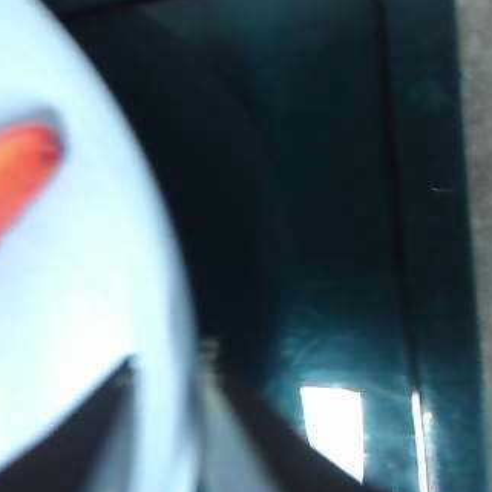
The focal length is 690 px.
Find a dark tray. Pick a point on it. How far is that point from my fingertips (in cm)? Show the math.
Where the fingertips would meet: at (175, 404), depth ≈ 12.3 cm
Dark tray: at (275, 52), depth ≈ 14.8 cm
Forward = object depth − fingertip depth = 14.8 − 12.3 = 2.5 cm
Right of the fingertips ≈ 2.1 cm
Down from the fingertips ≈ -6.9 cm
Total distance = √(forward² + right² + down²) = √(2.5² + 2.1² + (-6.9)²) = 7.6 cm
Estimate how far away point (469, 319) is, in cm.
13.8
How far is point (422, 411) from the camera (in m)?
0.145
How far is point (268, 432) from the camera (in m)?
0.098
